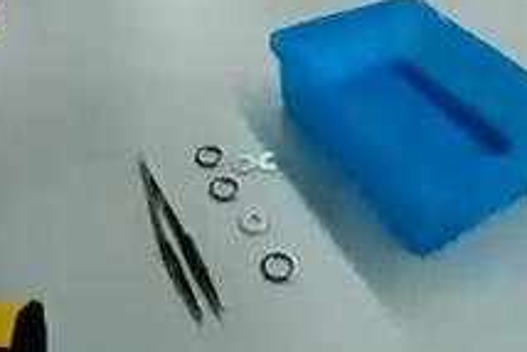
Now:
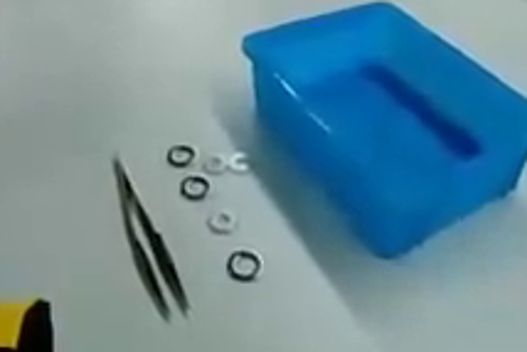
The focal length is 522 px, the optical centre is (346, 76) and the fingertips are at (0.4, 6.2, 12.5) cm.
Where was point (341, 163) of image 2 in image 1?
[372, 160]
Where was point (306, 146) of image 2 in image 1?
[337, 143]
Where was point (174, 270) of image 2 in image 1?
[206, 273]
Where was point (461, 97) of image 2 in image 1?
[491, 91]
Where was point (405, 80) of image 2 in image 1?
[432, 75]
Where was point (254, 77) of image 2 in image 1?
[282, 75]
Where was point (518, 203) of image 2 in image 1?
out of view
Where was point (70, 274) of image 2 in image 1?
[96, 280]
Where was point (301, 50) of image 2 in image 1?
[329, 46]
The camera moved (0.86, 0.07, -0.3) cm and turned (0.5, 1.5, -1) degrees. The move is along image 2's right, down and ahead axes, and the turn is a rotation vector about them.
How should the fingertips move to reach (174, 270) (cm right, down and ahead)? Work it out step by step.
In image 1: (206, 273)
Lens distortion: too large to triangulate
Estimated depth ≈ 24.4 cm
Right of the camera ≈ -8.8 cm
Down from the camera ≈ 10.0 cm
From the fingertips = (right, down, depth) - fingertips = (-8.8, 10.0, 24.4) - (0.4, 6.2, 12.5) = (-9.2, 3.8, 11.9) cm
Is that point where the fingertips would close? no
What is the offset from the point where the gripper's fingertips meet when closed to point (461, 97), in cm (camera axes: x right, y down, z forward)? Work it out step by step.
In image 1: (491, 91)
Lens distortion: too large to triangulate
Estimated depth ≈ 33.9 cm
Right of the camera = (x - centre x) · depth / focal length = (461 - 346) · 33.9 / 522 = 7.5 cm
Down from the camera = (y - centre y) · depth / focal length = (97 - 76) · 33.9 / 522 = 1.4 cm
From the fingertips = (right, down, depth) - fingertips = (7.5, 1.4, 33.9) - (0.4, 6.2, 12.5) = (7.1, -4.8, 21.4) cm
Is that point where the fingertips would close? no
